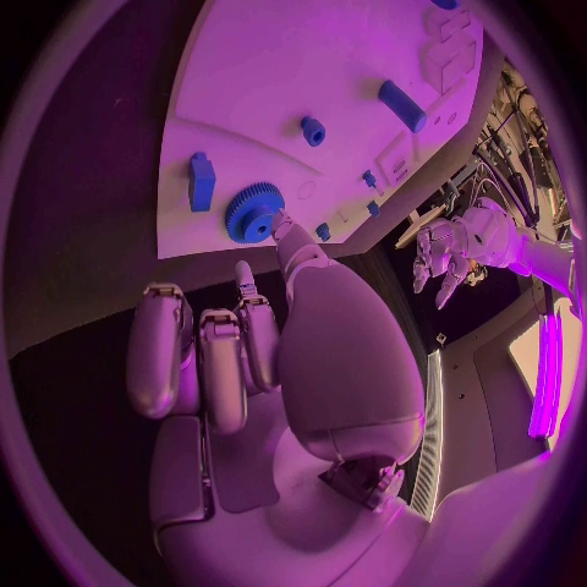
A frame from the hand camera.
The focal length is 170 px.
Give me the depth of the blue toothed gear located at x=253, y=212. 13.4 cm
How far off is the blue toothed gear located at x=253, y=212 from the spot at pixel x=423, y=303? 285.3 cm
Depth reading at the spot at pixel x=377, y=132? 12.6 cm
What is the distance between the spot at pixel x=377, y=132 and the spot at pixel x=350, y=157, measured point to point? 3.8 cm
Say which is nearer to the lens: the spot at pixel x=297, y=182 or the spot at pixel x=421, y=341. the spot at pixel x=297, y=182
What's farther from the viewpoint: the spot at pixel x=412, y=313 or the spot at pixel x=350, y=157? the spot at pixel x=412, y=313
